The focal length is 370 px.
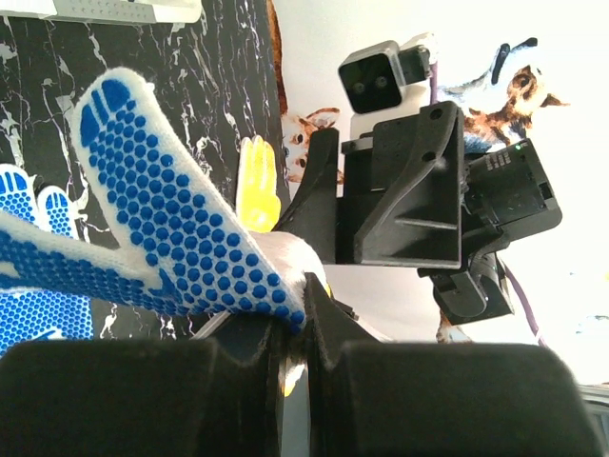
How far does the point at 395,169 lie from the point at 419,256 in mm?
66

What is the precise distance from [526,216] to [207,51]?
392mm

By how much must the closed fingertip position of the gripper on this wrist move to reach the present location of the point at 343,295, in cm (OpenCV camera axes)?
(10.3, 12.0, 66.5)

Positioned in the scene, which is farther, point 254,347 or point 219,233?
point 219,233

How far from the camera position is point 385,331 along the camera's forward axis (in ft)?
2.658

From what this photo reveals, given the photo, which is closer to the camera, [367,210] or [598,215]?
[367,210]

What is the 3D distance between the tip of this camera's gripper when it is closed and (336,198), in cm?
12.0

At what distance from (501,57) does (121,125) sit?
66.8cm

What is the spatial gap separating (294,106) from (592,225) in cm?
56.5

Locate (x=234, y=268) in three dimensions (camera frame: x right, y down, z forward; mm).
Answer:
(-16, 9, 95)

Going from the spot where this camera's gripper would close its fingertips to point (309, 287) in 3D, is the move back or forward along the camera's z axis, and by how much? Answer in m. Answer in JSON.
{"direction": "back", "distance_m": 0.028}

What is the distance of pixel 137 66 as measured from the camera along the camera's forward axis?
345 mm

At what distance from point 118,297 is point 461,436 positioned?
3.84 inches

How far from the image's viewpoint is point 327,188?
25.1 centimetres

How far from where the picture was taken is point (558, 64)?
0.572 metres

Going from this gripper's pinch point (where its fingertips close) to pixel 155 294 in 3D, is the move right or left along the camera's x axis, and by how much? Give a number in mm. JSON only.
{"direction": "left", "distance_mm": 38}

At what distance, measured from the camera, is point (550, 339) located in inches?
27.96

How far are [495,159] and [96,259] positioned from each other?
0.283m

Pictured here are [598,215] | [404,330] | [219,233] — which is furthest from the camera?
[404,330]

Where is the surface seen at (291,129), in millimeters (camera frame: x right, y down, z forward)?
(-11, -201, 735)

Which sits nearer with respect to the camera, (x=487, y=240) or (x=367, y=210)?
(x=367, y=210)

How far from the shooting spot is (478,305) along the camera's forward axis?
1.077 feet

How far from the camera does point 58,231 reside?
26.9cm

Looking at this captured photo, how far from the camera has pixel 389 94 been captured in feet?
0.873

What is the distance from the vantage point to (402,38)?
0.628 metres

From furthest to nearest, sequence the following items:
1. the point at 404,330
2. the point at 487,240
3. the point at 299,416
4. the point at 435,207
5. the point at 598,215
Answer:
the point at 404,330 → the point at 299,416 → the point at 598,215 → the point at 487,240 → the point at 435,207

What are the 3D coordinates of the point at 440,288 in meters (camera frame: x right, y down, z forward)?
(0.127, 0.050, 0.331)
